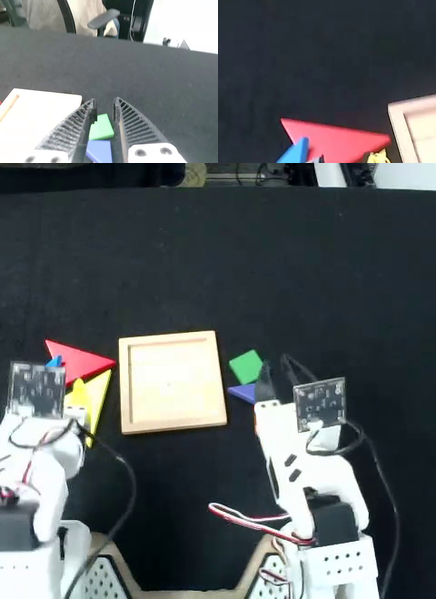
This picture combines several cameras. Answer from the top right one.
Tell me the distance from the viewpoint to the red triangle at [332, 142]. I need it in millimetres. ~254 millimetres
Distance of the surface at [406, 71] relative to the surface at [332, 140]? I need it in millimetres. ~95 millimetres
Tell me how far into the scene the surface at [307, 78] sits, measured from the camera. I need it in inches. ~12.1 inches
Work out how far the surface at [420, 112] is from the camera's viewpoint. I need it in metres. ~0.257 metres
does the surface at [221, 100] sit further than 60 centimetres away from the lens Nope
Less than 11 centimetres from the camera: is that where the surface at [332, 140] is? Nope
